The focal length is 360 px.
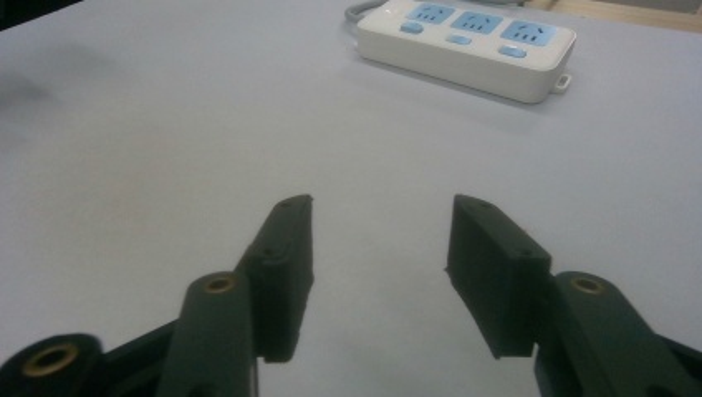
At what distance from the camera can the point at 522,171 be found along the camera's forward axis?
8.81 inches

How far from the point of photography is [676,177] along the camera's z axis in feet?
0.693

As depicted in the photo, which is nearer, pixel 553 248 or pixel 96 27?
pixel 553 248

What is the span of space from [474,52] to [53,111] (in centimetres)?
36.0

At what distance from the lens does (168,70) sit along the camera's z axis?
1.144ft

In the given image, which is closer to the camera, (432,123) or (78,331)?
(78,331)

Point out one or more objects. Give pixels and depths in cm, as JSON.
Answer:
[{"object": "strip", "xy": [464, 43], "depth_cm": 27.4}]

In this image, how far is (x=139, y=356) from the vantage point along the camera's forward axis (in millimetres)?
62

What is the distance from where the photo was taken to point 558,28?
0.276 m

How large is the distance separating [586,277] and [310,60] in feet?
1.035

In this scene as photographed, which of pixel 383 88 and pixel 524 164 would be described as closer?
pixel 524 164

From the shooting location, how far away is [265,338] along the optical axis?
0.074 m

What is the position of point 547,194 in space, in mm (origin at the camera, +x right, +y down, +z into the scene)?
(116, -2, 211)

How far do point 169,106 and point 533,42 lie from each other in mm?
296

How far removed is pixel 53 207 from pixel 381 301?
22.7 centimetres

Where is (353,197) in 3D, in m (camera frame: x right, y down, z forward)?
(0.002, 0.000, 0.221)

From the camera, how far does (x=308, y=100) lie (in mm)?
295

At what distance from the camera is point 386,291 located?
7.04 inches
